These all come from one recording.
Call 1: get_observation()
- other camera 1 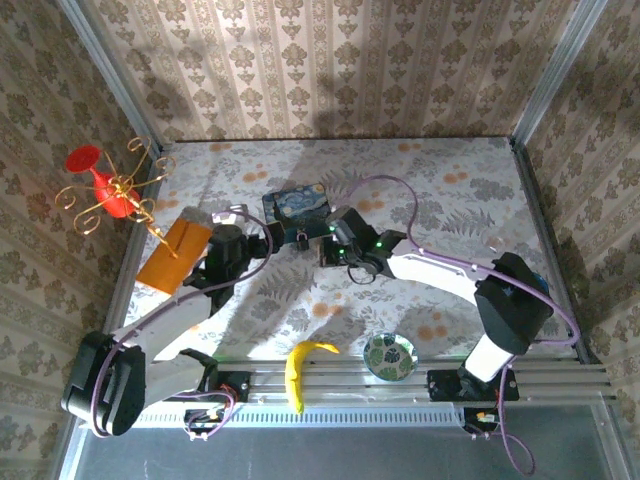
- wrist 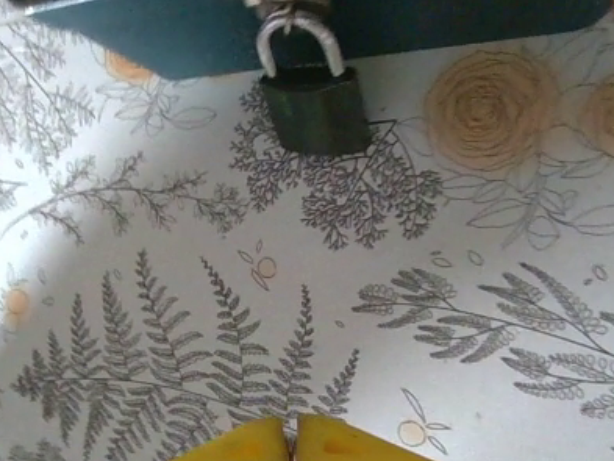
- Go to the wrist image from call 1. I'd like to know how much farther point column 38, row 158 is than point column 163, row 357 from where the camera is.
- Close to 3.9 cm.
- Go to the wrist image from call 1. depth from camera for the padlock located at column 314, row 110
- 19.1 cm.
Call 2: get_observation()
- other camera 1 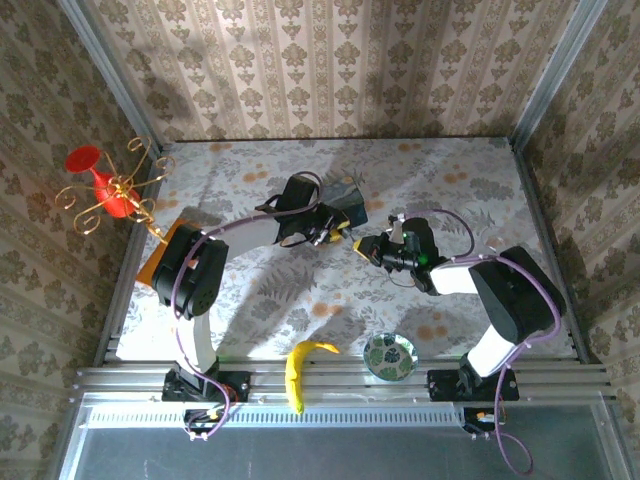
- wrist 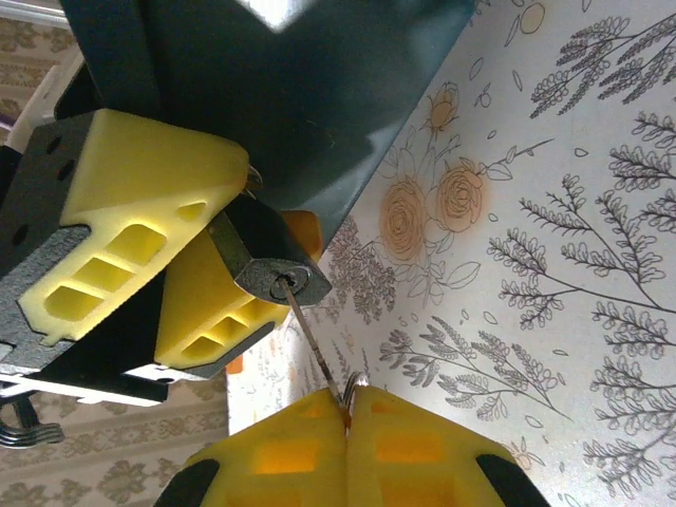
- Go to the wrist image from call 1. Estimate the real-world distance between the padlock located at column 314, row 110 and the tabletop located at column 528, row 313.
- 8.9 cm
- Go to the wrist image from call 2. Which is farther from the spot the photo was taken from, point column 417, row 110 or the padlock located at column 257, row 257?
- It would be point column 417, row 110.
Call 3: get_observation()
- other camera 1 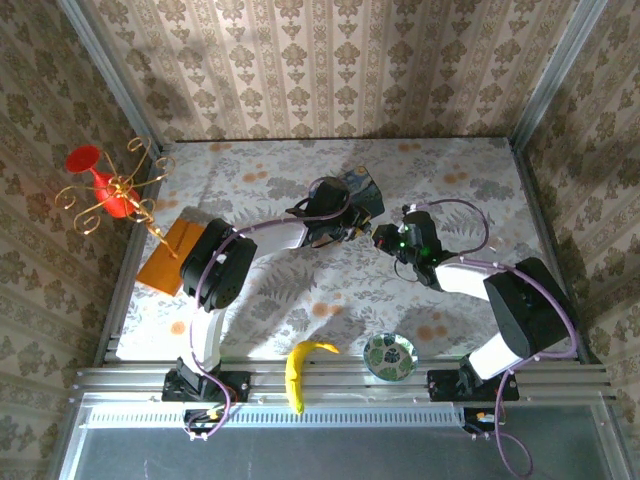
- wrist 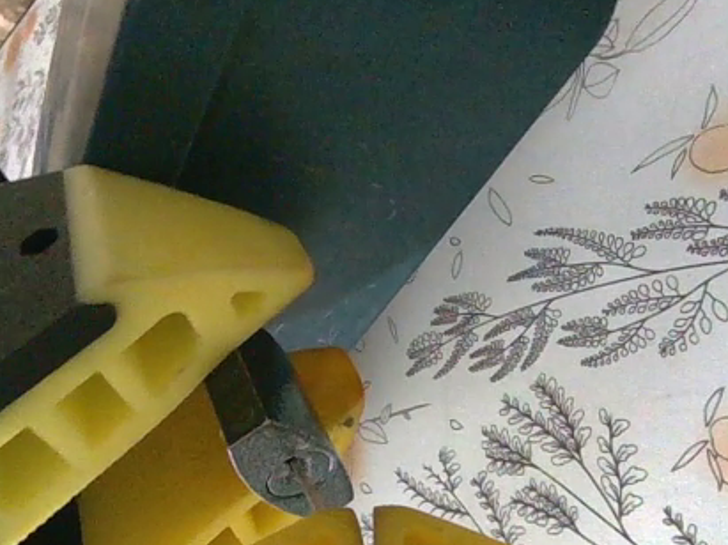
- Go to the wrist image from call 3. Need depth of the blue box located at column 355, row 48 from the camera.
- Approximately 10.5 cm.
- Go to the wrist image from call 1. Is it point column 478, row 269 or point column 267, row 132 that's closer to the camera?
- Point column 478, row 269 is in front.
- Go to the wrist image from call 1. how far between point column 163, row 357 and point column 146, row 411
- It comes to 2.2 cm.
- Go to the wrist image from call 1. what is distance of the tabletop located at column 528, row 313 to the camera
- I'd say 18.3 cm.
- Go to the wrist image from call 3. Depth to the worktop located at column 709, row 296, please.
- 14.3 cm or so.
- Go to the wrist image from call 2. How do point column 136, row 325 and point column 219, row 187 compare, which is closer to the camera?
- Point column 219, row 187 sits closer.
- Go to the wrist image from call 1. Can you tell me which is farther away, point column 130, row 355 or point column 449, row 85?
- Point column 130, row 355 is the farther one.
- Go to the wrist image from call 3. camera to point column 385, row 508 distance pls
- It's 8.8 cm away.
